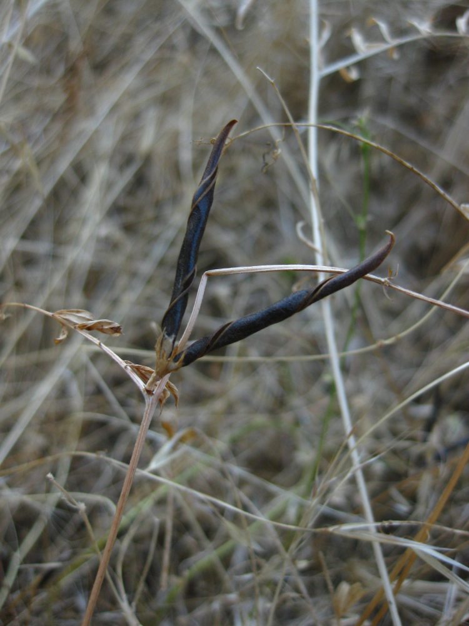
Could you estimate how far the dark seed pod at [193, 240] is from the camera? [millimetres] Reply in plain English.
Close to 110 mm.
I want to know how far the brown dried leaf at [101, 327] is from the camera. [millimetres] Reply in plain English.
Roughly 118 mm.
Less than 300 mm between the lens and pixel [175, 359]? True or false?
True
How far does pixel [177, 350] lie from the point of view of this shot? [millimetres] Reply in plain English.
Approximately 108 mm.
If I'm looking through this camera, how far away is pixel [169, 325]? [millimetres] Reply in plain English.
Approximately 109 mm.
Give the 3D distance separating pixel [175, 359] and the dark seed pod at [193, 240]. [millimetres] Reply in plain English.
About 18 mm, straight-line.
